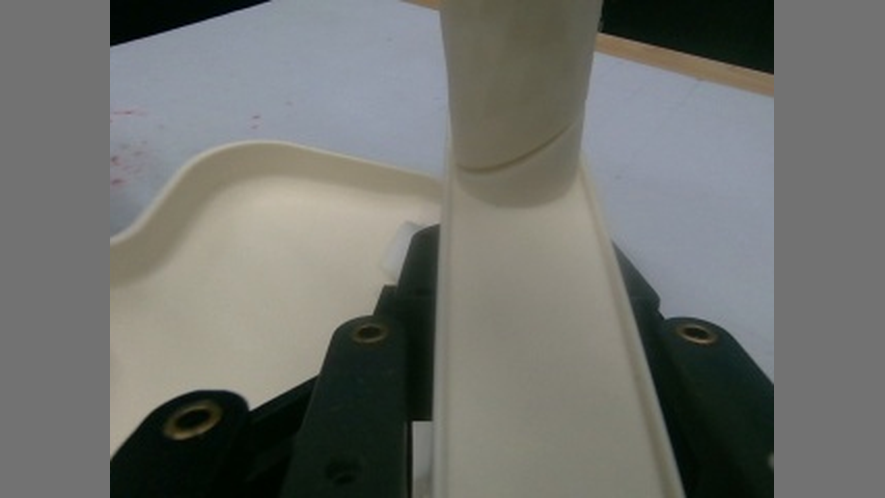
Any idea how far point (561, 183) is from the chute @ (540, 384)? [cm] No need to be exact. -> 5 centimeters
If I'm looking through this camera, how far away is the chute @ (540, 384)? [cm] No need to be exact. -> 7 centimeters
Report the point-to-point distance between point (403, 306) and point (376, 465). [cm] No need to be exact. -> 4 centimeters
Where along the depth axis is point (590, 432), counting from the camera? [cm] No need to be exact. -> 6 centimeters
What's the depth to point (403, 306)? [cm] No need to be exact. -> 8 centimeters
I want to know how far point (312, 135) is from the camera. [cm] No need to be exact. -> 26 centimeters
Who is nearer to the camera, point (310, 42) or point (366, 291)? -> Point (366, 291)
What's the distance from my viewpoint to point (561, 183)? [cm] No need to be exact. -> 10 centimeters
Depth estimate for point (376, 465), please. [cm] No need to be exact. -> 5 centimeters
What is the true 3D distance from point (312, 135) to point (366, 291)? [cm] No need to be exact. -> 13 centimeters
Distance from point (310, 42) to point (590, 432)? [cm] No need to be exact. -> 39 centimeters
